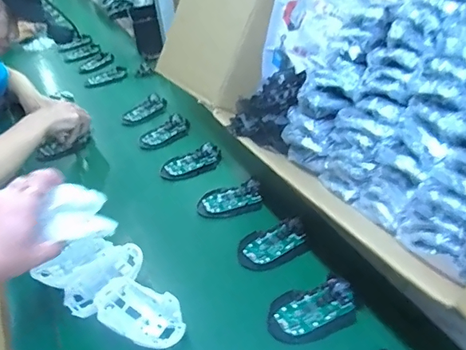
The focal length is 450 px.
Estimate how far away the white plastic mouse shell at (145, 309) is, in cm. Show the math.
Edge pixels: (94, 298), (186, 330)
Real size ≈ 11.8 cm
Size in pixels = √((186 − 94)² + (330 − 298)²) = 97 px
Distance = focal length × real size ÷ size in pixels = 450 × 11.8 ÷ 97 = 54.7 cm
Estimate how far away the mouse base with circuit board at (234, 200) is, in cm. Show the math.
Edge pixels: (197, 210), (259, 192)
Real size ≈ 10.5 cm
Size in pixels = √((259 − 197)² + (210 − 192)²) = 65 px
Distance = focal length × real size ÷ size in pixels = 450 × 10.5 ÷ 65 = 72.7 cm
